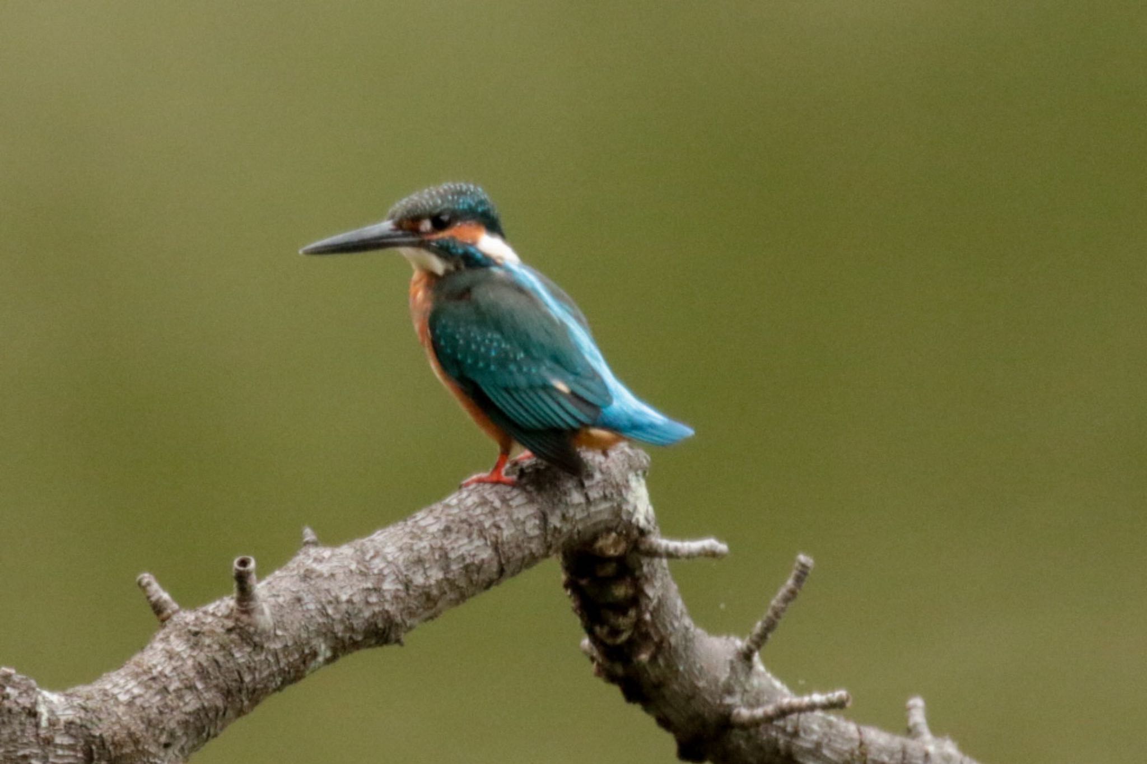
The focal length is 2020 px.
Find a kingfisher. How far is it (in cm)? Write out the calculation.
Position in the image: (504, 334)
Edges: (394, 206), (607, 447)
Span in pixels = √((607 - 394)² + (447 - 206)²) = 322 px
True span ≈ 10.9 cm
Depth = focal length · true span / span in pixels = 2020 · 10.9 / 322 = 68.4 cm
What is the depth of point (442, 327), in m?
0.687
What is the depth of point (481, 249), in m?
0.709
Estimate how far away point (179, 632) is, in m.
0.556
